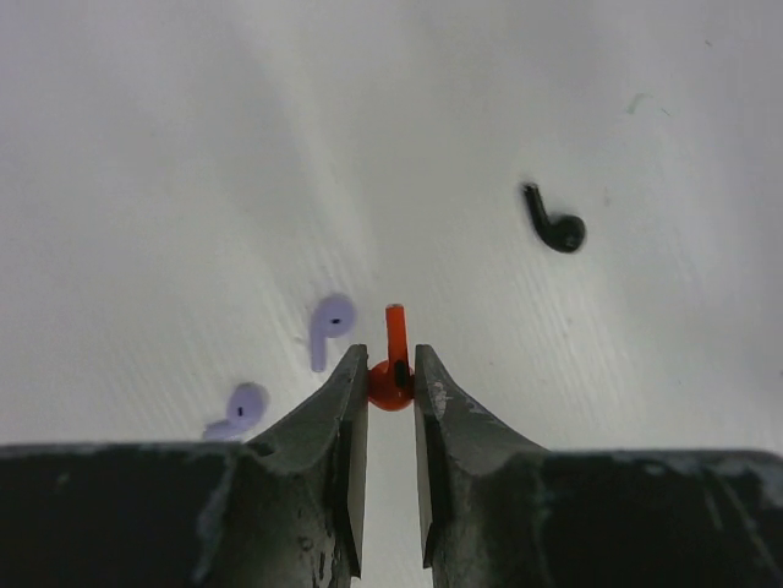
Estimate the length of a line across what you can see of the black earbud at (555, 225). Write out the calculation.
True size ≈ 2.7 cm
Opposite edges: (526, 203), (580, 244)
Size in the image = √((580 − 526)² + (244 − 203)²) = 68 px
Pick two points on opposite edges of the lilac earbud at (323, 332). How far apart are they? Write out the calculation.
True size ≈ 2.8 cm
Opposite edges: (311, 352), (347, 297)
Size in the image = √((347 − 311)² + (352 − 297)²) = 66 px
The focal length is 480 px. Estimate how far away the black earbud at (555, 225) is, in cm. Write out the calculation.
Distance = focal length × true size / size in the image = 480 × 2.7 / 68 = 19.1 cm
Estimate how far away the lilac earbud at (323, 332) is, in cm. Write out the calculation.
Distance = focal length × true size / size in the image = 480 × 2.8 / 66 = 20.4 cm
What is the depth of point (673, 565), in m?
0.030
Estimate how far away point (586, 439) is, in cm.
21.5
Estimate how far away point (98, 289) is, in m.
0.197
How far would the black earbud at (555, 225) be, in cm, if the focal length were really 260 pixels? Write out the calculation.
Distance = focal length × true size / size in the image = 260 × 2.7 / 68 = 10.3 cm
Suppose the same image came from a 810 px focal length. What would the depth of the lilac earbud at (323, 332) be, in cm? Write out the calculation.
Distance = focal length × true size / size in the image = 810 × 2.8 / 66 = 34.4 cm
